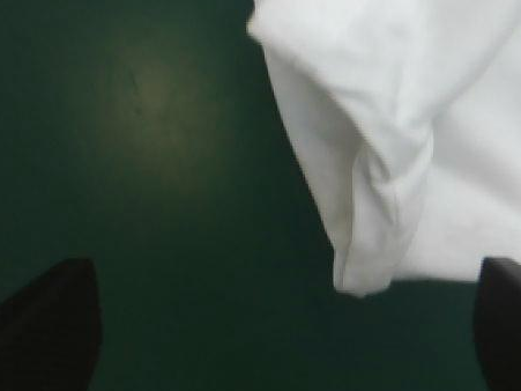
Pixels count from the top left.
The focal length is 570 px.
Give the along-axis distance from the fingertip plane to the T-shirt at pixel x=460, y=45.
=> 4.0cm
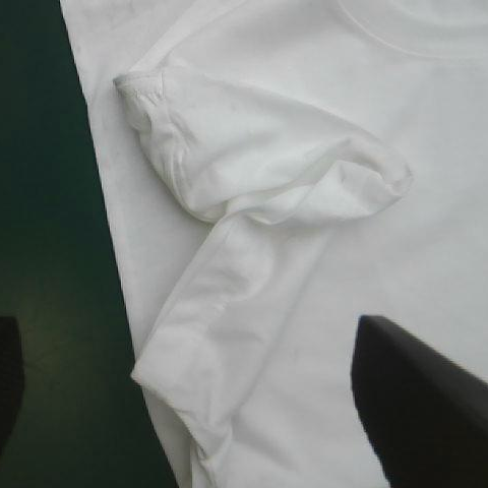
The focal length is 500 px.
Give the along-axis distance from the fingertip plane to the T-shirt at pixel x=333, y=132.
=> 16.2cm
